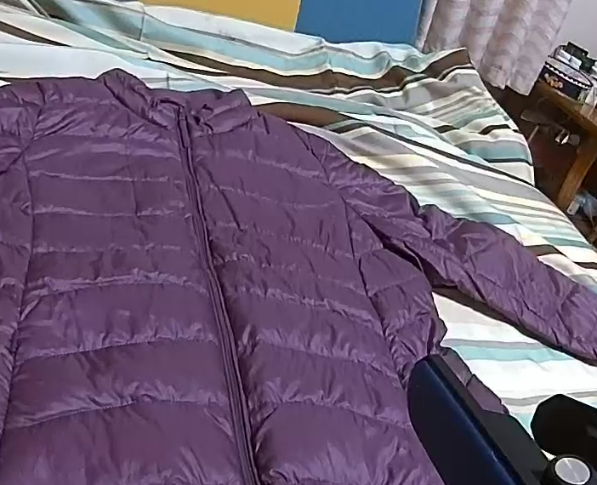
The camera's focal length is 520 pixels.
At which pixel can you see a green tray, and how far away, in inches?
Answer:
I don't see a green tray.
In terms of depth, which comes first from the camera: the surface at (193,398) or the surface at (88,54)? Answer in a sentence.
Answer:
Between the surface at (193,398) and the surface at (88,54), the one closer to the camera is the surface at (193,398).
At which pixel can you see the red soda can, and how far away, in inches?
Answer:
I can't find the red soda can in this picture.
